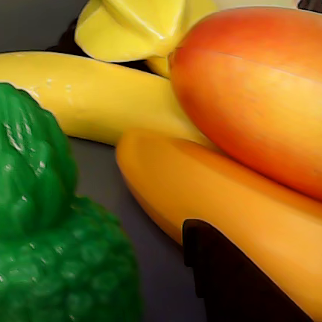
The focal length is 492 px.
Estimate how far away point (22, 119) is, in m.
0.088
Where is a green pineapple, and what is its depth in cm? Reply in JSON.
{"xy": [33, 241], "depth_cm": 9.4}
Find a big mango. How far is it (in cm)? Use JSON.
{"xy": [271, 99], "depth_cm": 12.7}
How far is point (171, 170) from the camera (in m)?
0.151
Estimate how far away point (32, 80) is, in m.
0.197
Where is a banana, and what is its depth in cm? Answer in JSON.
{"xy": [63, 95], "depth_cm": 19.4}
